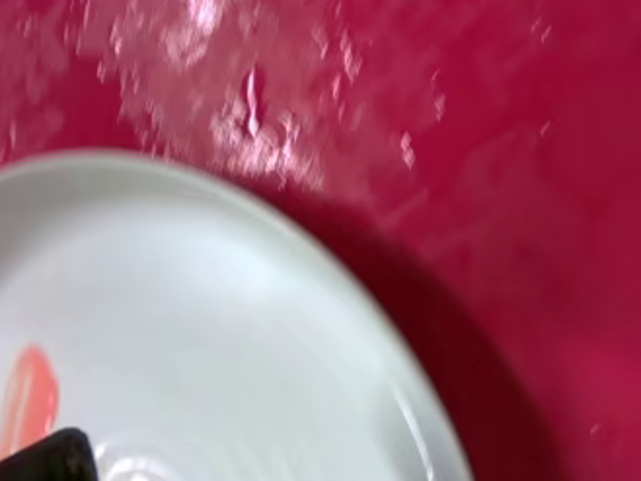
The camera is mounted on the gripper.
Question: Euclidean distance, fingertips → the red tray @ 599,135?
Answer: It's 75 millimeters.

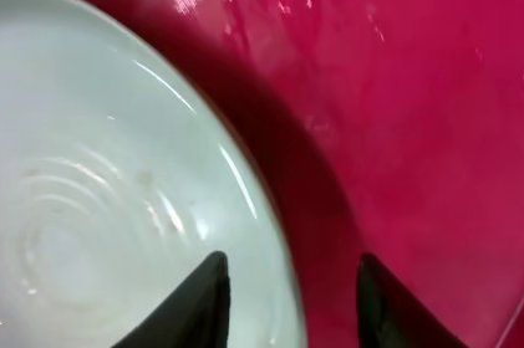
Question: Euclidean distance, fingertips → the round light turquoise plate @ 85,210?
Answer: It's 84 millimeters.

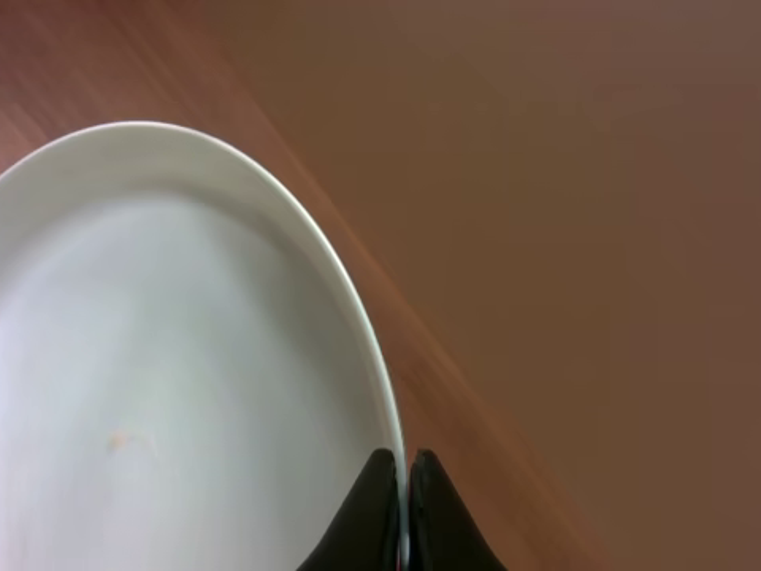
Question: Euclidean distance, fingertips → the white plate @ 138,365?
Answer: It's 89 millimeters.

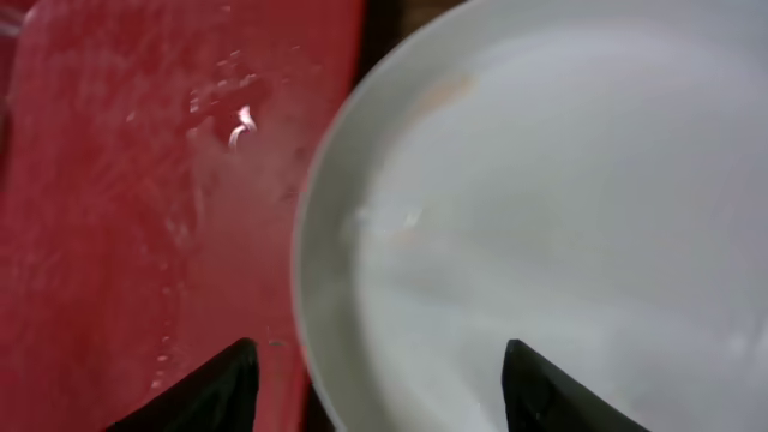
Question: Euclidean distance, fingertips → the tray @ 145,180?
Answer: It's 190 millimeters.

